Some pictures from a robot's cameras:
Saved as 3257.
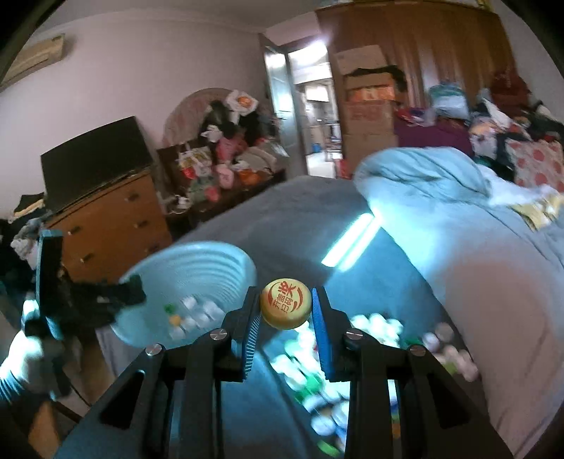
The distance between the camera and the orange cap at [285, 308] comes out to 107 millimetres.
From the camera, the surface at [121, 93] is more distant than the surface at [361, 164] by 165 millimetres.
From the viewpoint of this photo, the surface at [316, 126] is 4384 millimetres away.
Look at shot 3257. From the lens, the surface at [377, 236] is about 667 millimetres away.
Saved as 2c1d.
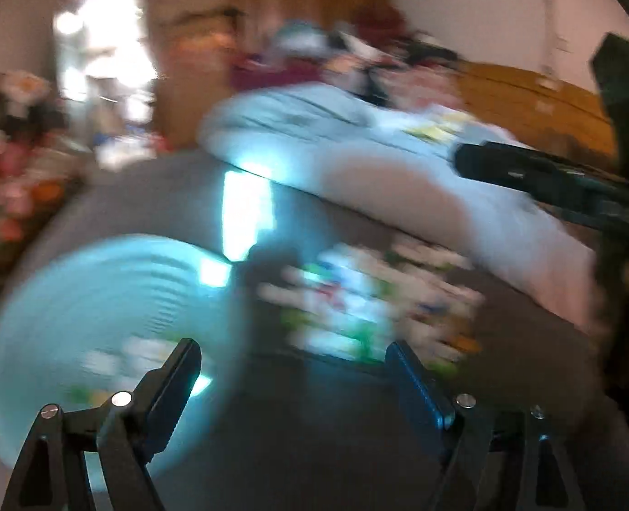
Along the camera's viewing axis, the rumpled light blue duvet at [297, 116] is 932 millimetres out.
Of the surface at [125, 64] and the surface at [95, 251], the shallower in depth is the surface at [95, 251].
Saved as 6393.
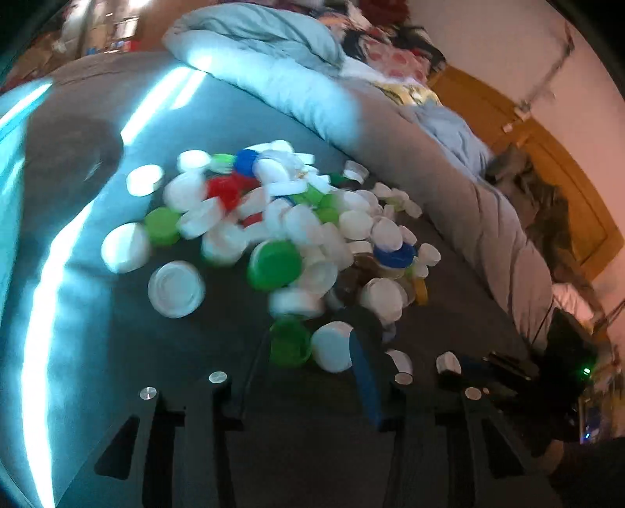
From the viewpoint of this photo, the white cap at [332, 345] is 136 millimetres away.
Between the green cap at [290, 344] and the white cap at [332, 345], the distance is 25 millimetres.
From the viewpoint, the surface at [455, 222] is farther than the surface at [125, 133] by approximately 143 millimetres.
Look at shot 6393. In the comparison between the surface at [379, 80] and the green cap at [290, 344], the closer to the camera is the green cap at [290, 344].
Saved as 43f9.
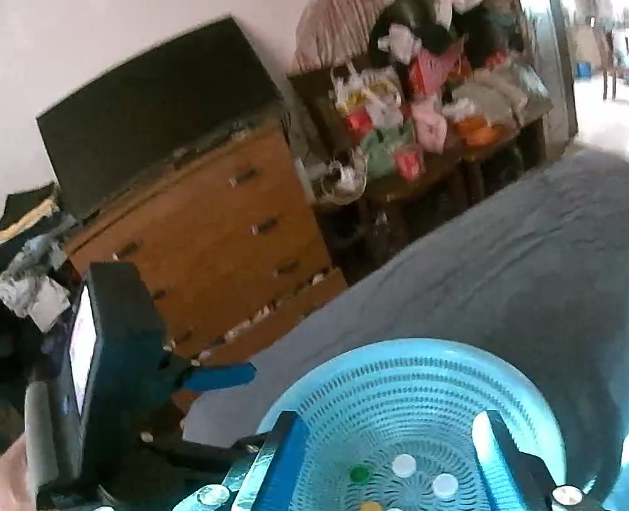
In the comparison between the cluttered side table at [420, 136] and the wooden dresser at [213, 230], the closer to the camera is the wooden dresser.
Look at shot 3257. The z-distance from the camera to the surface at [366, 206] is 871 millimetres.
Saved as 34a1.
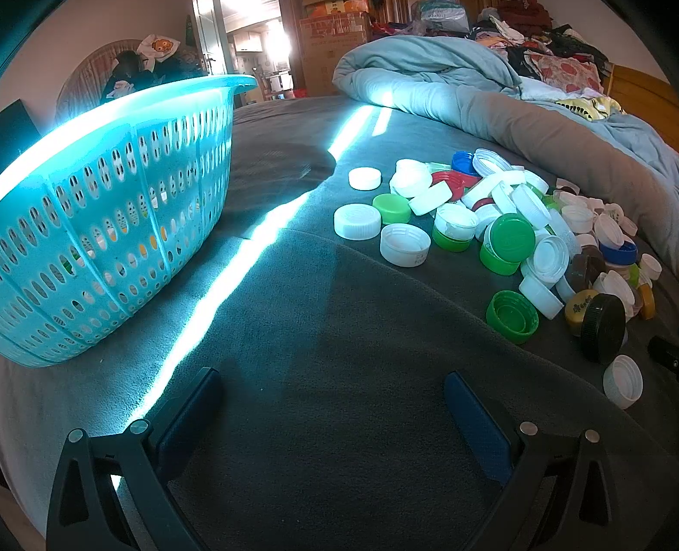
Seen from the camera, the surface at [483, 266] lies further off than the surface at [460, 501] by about 87 millimetres.
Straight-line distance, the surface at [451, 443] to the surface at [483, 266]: 108 millimetres.
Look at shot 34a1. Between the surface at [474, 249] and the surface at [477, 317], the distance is 61 millimetres.
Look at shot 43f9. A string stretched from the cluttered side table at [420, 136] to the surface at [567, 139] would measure 1577 millimetres.
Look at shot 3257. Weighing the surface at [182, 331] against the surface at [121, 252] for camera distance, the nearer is the surface at [182, 331].
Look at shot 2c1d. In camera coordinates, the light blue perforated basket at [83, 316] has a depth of 304 millimetres.
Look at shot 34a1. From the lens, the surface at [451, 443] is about 78 millimetres away.
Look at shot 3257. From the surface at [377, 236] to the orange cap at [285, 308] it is 645 millimetres.
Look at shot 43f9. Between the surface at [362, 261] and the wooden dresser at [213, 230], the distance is 669 millimetres.
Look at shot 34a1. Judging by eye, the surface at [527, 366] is 95 millimetres from the camera.
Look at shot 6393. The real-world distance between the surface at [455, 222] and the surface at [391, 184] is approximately 126 millimetres.
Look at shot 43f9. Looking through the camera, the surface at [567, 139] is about 2299 millimetres away.
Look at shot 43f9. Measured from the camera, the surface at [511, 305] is 603 millimetres away.
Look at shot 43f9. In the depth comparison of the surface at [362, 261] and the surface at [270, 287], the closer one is the surface at [270, 287].
